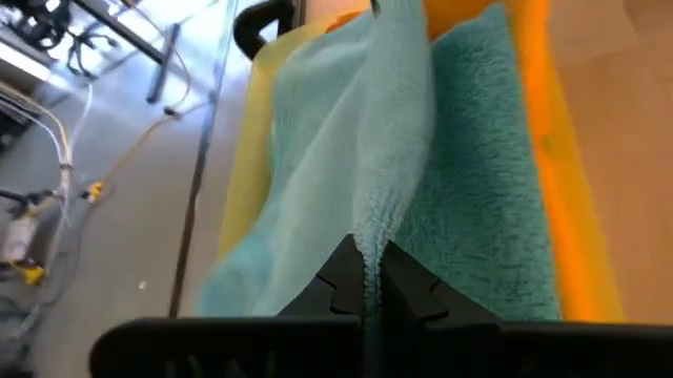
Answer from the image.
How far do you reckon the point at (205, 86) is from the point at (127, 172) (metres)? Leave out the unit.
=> 0.80
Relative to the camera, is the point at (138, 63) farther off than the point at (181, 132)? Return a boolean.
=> True
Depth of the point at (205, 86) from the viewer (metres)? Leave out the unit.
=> 2.25
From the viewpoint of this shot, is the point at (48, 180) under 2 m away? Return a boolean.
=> False
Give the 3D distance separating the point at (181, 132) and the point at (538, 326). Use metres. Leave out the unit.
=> 2.41
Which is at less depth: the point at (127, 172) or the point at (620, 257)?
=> point at (620, 257)
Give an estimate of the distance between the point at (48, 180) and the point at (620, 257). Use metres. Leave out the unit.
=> 3.85
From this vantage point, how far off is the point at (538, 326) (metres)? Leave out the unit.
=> 0.04
